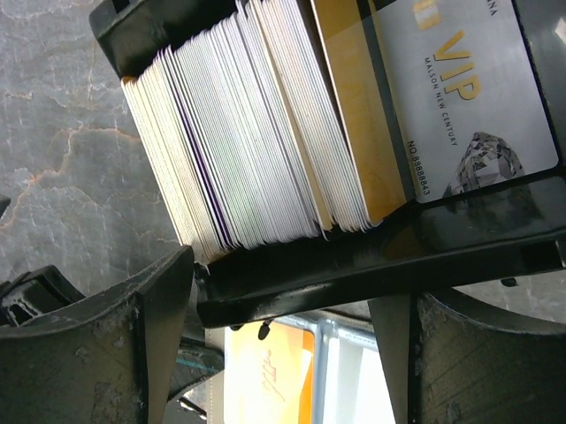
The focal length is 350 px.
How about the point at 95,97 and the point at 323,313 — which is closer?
the point at 323,313

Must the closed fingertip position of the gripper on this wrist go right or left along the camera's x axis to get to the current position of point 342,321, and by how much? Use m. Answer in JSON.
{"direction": "right", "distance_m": 0.036}

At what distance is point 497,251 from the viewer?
80 mm

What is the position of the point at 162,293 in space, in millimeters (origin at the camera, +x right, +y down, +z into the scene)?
(-38, 26, 110)

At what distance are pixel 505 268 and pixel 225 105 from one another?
3.76 inches

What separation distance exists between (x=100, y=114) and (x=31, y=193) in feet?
0.37

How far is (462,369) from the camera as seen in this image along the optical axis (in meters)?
0.07

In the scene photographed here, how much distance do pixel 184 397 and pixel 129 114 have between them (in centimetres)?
20.9

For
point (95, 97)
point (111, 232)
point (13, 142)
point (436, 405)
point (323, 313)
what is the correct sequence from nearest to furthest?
1. point (436, 405)
2. point (323, 313)
3. point (95, 97)
4. point (111, 232)
5. point (13, 142)

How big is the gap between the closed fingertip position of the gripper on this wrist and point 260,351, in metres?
0.10

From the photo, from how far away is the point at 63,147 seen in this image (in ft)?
0.85

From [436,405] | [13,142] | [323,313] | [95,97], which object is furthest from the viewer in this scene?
[13,142]

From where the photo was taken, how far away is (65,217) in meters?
0.28

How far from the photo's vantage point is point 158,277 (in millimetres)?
108

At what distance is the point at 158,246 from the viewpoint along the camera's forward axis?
0.781 ft

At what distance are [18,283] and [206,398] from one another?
14.5cm

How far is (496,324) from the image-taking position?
0.07 metres

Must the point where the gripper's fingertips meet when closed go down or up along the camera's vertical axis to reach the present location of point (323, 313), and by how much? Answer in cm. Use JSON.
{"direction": "down", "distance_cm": 3.9}

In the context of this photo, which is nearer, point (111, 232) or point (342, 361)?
point (342, 361)

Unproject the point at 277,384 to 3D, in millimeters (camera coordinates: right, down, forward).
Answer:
(-3, 108, 218)

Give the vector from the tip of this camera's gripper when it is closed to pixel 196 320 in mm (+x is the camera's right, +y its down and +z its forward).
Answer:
(-56, 55, 86)

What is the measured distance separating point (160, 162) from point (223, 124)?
31 millimetres

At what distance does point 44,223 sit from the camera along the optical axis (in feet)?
0.95

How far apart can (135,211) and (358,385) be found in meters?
0.18

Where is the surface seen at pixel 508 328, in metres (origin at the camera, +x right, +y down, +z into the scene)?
(0.041, 0.021, 0.062)

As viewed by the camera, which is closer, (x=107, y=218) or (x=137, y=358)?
(x=137, y=358)

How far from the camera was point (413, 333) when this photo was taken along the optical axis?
9.4cm
